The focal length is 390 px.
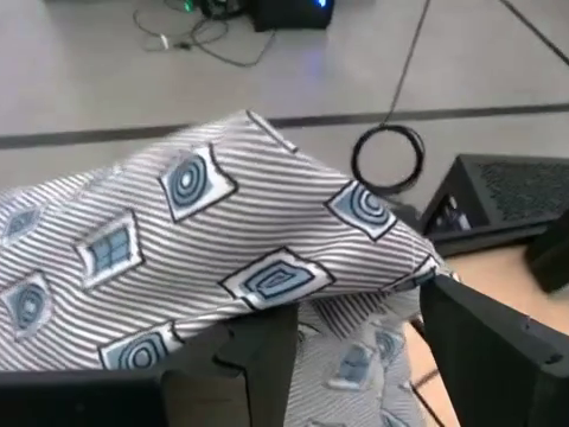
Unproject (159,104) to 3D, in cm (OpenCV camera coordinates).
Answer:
(-57.4, -50.3, 185.0)

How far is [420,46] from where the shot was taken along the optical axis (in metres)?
2.415

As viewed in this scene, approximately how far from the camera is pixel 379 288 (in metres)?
0.094

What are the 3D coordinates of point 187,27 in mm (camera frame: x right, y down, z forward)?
(-549, -1066, 2274)

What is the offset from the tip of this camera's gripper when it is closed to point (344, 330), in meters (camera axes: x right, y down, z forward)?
(-0.003, 0.016, 0.009)

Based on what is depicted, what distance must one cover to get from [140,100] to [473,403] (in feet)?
6.563

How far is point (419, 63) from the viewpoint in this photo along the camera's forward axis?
90.04 inches

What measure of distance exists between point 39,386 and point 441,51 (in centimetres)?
279.4

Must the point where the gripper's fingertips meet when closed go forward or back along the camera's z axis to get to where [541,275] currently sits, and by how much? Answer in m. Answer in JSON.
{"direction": "forward", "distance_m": 0.229}

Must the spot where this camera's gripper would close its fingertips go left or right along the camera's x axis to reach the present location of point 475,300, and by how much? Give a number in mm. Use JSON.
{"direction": "right", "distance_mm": 20}

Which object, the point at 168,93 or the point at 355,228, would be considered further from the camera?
the point at 168,93

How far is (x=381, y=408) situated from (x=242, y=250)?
89 millimetres

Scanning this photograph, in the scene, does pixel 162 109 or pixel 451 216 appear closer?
pixel 451 216

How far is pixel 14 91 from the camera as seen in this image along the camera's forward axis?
5.924 ft

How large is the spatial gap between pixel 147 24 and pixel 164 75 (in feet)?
1.604

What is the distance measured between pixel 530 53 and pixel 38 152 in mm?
2948

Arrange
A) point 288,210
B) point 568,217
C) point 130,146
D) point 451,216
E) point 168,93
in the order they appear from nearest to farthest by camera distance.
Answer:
point 288,210
point 568,217
point 451,216
point 130,146
point 168,93

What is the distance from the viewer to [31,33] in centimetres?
206.8

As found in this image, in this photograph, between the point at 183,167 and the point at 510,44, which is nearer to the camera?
the point at 183,167

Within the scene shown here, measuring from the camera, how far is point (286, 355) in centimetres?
8.7

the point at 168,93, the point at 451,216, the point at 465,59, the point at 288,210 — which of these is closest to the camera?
the point at 288,210

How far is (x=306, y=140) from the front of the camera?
181.6 centimetres

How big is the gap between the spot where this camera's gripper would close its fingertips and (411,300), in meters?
0.022

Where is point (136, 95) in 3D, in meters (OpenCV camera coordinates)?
(-0.684, -0.552, 1.876)

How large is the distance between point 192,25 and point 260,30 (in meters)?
0.389

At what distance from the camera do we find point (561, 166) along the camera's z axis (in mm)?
859

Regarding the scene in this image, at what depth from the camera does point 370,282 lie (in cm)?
9.1
